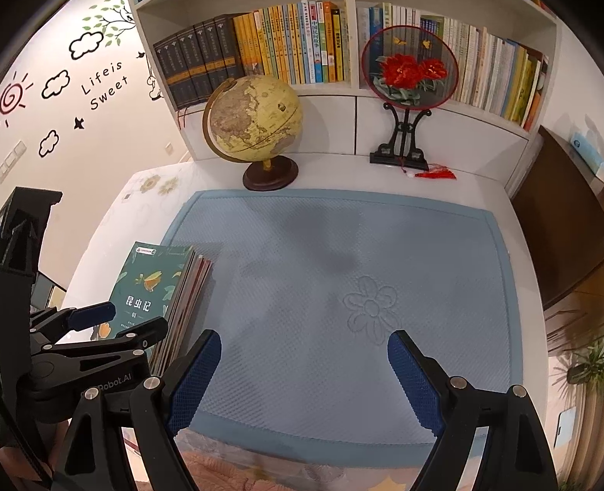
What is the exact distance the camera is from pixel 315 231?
0.428m

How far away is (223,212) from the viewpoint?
0.491 metres

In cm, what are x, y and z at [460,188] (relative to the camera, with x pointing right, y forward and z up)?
(37.6, 46.8, 14.5)

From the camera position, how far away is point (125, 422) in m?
0.049

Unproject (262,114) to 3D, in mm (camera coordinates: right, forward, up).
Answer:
(-64, 346, 215)

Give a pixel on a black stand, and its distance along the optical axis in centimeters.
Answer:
[402, 151], 50.2 centimeters

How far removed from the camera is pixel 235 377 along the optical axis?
11.51 inches

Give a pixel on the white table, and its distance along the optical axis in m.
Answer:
(106, 235), 0.543 m

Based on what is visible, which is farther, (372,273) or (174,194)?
(174,194)

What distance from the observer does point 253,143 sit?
0.379 metres

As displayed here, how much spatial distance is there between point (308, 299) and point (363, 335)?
0.097 meters

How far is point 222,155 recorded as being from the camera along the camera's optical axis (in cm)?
44.0

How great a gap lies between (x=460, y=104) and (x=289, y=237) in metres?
0.491

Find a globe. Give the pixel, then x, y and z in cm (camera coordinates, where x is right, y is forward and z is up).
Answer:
(253, 118), at (-7.7, 34.6, 20.8)

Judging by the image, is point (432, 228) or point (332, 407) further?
point (432, 228)

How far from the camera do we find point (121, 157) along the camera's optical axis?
4.098 feet

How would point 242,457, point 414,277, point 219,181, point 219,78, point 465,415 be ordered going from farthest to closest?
point 219,181 > point 219,78 > point 414,277 > point 242,457 > point 465,415

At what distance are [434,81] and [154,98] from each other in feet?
6.643

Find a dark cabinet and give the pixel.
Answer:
[562,226]

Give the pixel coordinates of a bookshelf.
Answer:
(300, 41)

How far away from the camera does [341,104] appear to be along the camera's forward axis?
1.510 ft

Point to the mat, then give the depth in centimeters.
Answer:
[338,265], 38.1 centimeters

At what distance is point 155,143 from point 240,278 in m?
1.862
